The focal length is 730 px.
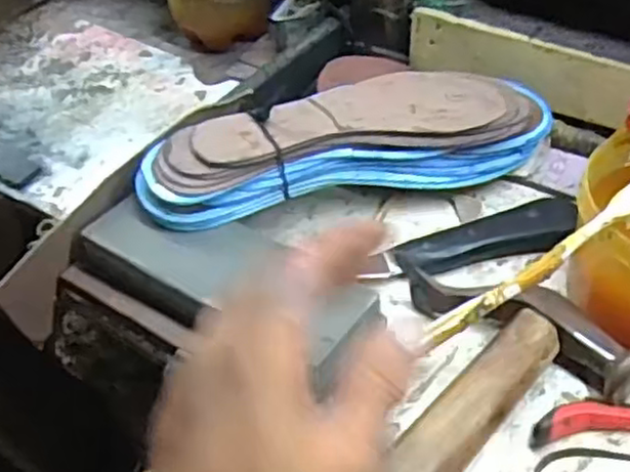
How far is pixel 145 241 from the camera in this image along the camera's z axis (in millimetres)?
446

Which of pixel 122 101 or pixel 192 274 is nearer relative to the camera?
pixel 192 274

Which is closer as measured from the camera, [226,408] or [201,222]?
[226,408]

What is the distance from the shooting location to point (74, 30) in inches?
29.45

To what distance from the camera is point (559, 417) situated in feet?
1.170

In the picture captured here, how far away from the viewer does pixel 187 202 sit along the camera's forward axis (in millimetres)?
442

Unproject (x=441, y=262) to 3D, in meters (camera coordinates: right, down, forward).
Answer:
(0.078, 0.016, 0.446)

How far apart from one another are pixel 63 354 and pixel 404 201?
12.96 inches

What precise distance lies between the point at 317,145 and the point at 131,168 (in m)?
0.117

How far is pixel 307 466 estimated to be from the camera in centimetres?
23.7

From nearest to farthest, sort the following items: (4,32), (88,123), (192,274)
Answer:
(192,274) → (88,123) → (4,32)

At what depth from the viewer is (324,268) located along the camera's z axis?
0.271 meters

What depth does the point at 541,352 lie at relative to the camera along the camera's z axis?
14.69 inches

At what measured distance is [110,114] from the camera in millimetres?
651

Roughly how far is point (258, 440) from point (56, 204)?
1.319ft

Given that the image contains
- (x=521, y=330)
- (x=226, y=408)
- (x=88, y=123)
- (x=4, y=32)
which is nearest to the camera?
(x=226, y=408)

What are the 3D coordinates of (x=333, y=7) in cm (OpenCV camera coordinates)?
(1.6, -19.2, 60.8)

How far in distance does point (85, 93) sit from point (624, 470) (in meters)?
0.544

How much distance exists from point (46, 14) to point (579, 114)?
1.806 ft

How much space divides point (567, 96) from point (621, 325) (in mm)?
201

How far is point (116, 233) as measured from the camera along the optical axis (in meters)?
0.455

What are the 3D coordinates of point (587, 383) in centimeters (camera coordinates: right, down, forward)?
(14.8, 8.1, 39.0)

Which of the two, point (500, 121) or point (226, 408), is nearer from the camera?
point (226, 408)
